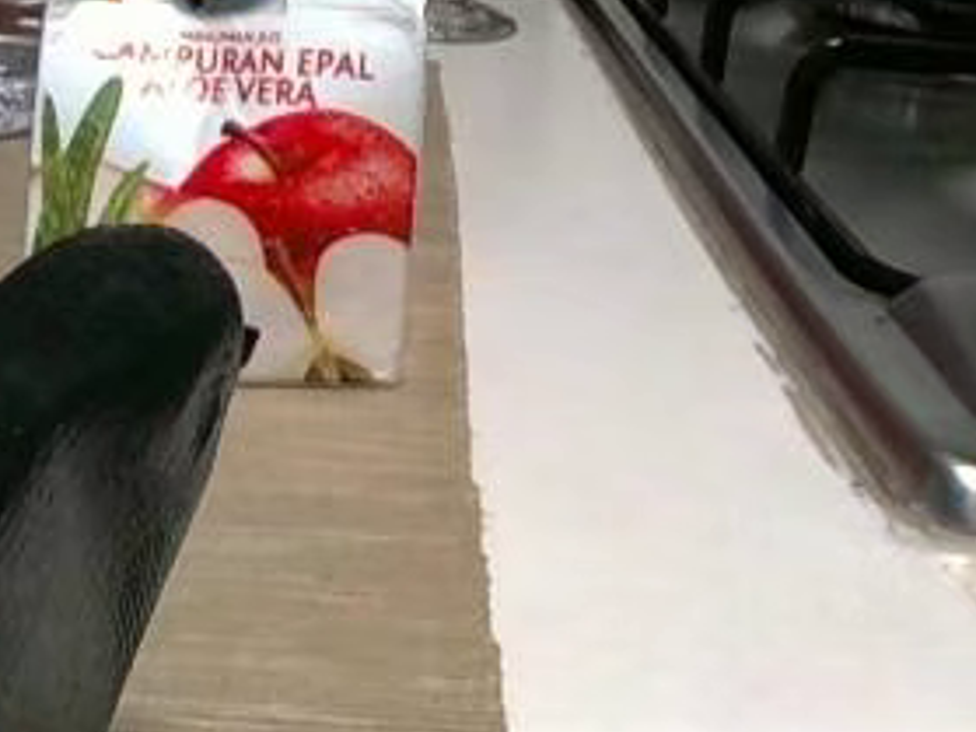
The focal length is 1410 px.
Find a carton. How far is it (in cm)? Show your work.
Position in the image: (246, 57)
Endpoints: (46, 21), (425, 63)
Size in the image = sqrt((425 - 46)^2 + (63 - 21)^2) = 381 px
Physical size ≈ 6.3 cm
Depth = focal length * physical size / size in the image = 1410 * 6.3 / 381 = 23.3 cm
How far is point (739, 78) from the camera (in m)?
0.454
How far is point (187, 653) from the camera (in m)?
0.179
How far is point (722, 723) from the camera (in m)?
0.183
